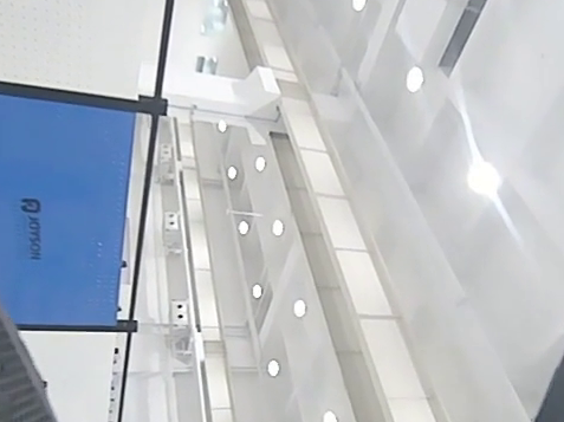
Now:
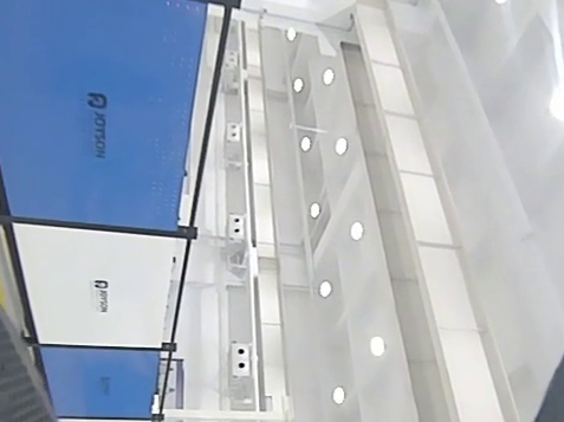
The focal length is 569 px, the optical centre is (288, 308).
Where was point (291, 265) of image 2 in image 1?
[237, 347]
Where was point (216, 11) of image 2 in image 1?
[144, 116]
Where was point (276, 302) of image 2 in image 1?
[224, 385]
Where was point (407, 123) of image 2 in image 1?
[338, 203]
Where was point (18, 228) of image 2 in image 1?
out of view
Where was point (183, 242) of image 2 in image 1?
[124, 336]
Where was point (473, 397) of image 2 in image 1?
out of view
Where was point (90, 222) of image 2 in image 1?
[30, 321]
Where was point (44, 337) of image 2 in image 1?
out of view
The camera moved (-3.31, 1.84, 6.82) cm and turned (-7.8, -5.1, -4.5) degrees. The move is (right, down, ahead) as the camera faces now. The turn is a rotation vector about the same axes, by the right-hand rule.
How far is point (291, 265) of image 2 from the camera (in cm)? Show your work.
Match in image 1: (237, 347)
Lens distortion: small
Corrected for the turn = (237, 347) rotated by (7.8, 5.1, 4.5) degrees = (288, 267)
Parallax in x = 288 − 291 = -3 px, too small to triangulate
Depth ≈ 862.9 cm
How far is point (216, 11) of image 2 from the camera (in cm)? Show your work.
Match in image 1: (144, 116)
Lens distortion: too large to triangulate
Depth ≈ 224.8 cm
